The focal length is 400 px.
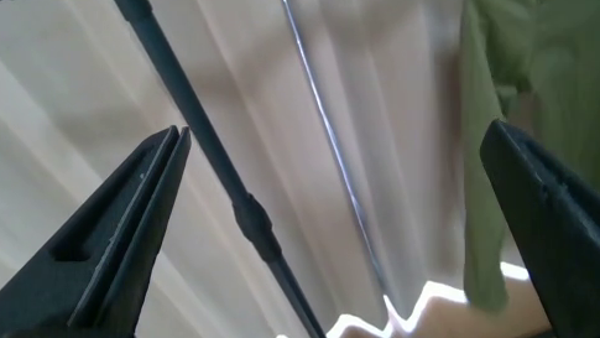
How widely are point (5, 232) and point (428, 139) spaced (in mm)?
696

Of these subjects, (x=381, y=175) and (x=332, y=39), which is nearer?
(x=332, y=39)

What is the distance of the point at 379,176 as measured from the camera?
0.698 m

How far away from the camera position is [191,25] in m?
0.477

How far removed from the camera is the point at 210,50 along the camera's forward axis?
50.2 cm

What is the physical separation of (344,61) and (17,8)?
386 mm

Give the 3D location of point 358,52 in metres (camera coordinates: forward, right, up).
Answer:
(0.543, 0.080, 0.161)

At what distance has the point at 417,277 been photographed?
0.980 m

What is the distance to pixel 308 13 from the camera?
48.1 centimetres

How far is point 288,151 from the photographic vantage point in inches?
24.77

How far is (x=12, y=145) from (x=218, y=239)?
0.341m

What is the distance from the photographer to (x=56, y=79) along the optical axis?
485 mm

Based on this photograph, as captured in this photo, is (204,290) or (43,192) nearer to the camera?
(43,192)

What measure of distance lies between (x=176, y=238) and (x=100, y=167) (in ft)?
0.616

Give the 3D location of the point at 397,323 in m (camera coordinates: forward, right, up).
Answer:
(1.043, 0.254, -0.399)

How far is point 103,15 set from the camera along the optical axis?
1.455ft

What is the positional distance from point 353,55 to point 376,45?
36 mm

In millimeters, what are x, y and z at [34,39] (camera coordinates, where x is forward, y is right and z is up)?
(449, -303, 149)

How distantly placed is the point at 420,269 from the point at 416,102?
1.618 ft

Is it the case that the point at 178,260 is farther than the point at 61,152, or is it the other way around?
the point at 178,260

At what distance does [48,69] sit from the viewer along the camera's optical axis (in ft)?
1.560
